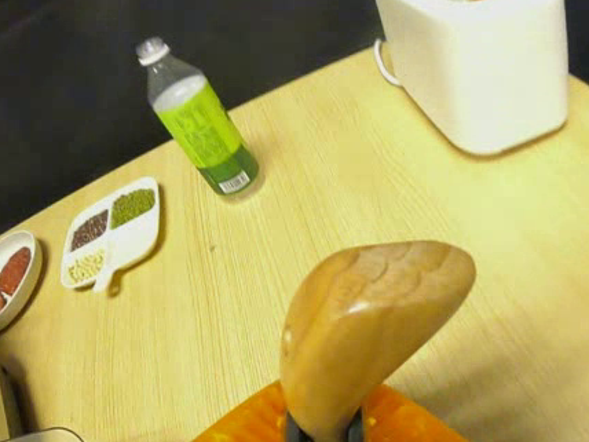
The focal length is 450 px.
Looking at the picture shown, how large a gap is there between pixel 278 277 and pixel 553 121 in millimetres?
294

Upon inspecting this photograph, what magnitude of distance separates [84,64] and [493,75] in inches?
21.79

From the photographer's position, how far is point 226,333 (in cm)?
35.6

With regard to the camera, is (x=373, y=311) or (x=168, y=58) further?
(x=168, y=58)

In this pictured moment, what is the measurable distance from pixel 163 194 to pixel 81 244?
0.435 feet

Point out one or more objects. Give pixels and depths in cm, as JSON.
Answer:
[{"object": "counter", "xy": [537, 258], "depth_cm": 28.7}, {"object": "wooden spoon", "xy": [365, 327], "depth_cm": 8.8}, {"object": "toaster", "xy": [475, 51], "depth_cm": 28.4}]

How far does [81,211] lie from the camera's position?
24.32 inches

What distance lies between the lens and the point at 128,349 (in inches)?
15.25

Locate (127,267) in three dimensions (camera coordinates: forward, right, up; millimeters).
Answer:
(476, -191, -63)

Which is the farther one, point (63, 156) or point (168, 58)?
point (63, 156)

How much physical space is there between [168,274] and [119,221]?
14.1cm

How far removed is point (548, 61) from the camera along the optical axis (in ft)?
0.950

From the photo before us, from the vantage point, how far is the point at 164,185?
57.0 cm

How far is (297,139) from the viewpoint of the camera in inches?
20.35

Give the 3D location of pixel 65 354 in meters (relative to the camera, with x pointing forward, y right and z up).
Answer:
(0.417, -0.251, -0.170)

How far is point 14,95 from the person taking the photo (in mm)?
560

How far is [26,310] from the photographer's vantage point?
0.504 m

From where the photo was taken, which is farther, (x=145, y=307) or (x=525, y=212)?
(x=145, y=307)
